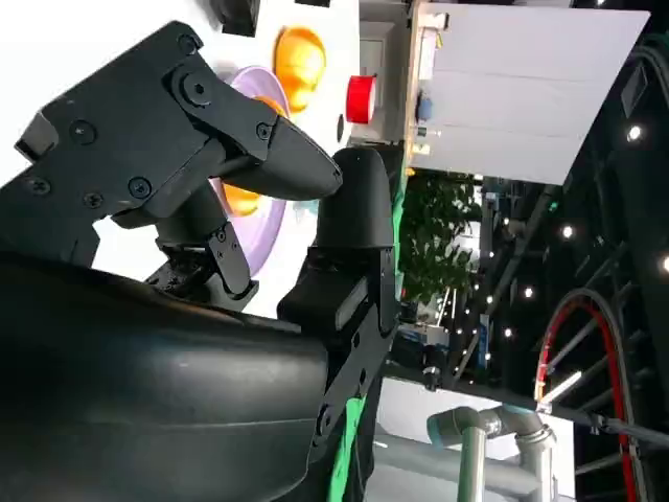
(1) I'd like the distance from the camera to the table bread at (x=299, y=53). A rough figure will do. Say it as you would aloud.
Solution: Forty-four centimetres
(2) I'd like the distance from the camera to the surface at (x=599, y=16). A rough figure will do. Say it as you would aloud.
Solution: One hundred eighty-six centimetres
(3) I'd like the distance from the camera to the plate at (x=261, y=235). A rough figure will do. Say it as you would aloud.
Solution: Forty-five centimetres
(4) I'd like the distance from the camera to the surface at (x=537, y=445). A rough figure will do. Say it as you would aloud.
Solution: One hundred sixty-one centimetres
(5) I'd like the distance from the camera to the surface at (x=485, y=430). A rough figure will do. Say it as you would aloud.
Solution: One hundred forty-six centimetres
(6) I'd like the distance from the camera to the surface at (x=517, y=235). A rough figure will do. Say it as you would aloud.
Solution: Four hundred ninety-nine centimetres
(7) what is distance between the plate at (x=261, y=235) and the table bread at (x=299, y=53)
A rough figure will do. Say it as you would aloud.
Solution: Twenty centimetres
